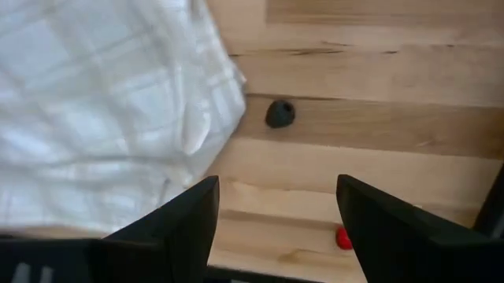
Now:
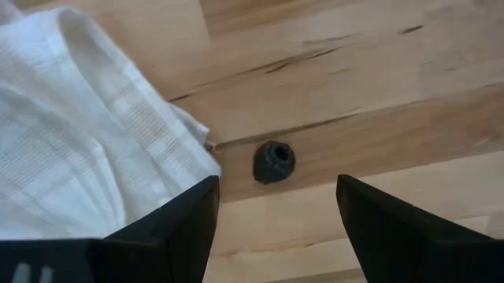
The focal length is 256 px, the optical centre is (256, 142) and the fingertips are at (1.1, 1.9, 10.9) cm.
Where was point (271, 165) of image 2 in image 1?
[279, 114]
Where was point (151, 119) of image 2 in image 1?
[214, 61]
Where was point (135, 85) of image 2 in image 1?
[210, 38]
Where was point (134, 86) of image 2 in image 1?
[209, 38]
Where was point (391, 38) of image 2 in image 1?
[377, 54]
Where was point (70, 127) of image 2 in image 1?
[169, 48]
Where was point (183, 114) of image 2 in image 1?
[233, 65]
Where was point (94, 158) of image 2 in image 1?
[173, 74]
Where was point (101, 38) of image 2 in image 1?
[201, 3]
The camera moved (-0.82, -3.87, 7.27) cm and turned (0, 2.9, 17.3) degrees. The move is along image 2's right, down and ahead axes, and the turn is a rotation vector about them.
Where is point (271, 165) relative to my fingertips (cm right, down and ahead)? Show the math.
In image 1: (279, 114)
Lens distortion: small
Corrected for the turn = (279, 114) rotated by (0, -2.9, -17.3) degrees = (257, 110)
Parallax in y = 110 - 165 = -55 px
Pixels from centre = 110 - 142 = -32 px
Depth = (focal length × move down - pixels from centre × move ahead) / parallax = (256 × (-3.87) - (-32) × 7.27) / (-55) = (-990.72 - (-232.64)) / (-55) = -758.08 / (-55) = 13.8 cm
Right of the camera = (x - centre x) × depth / focal length = (271 - 256) × 13.8 / 256 = 0.8 cm
Down from the camera = (y - centre y) × depth / focal length = (165 - 142) × 13.8 / 256 = 1.2 cm
Offset = (right, down, depth) - fingertips = (0.8, 1.2, 13.8) - (1.1, 1.9, 10.9) = (-0.3, -0.7, 2.9) cm
If I closed now, would that point be between the fingertips? no
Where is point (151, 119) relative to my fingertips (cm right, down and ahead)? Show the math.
In image 1: (214, 61)
Lens distortion: small
Corrected for the turn = (214, 61) rotated by (0, -2.9, -17.3) degrees = (178, 78)
Parallax in y = 78 - 119 = -41 px
Pixels from centre = 78 - 142 = -64 px
Depth = (focal length × move down - pixels from centre × move ahead) / parallax = (256 × (-3.87) - (-64) × 7.27) / (-41) = (-990.72 - (-465.28)) / (-41) = -525.44 / (-41) = 12.8 cm
Right of the camera = (x - centre x) × depth / focal length = (151 - 256) × 12.8 / 256 = -5.2 cm
Down from the camera = (y - centre y) × depth / focal length = (119 - 142) × 12.8 / 256 = -1.2 cm
Offset = (right, down, depth) - fingertips = (-5.2, -1.2, 12.8) - (1.1, 1.9, 10.9) = (-6.3, -3.1, 1.9) cm
If I closed now, would that point be between the fingertips? no
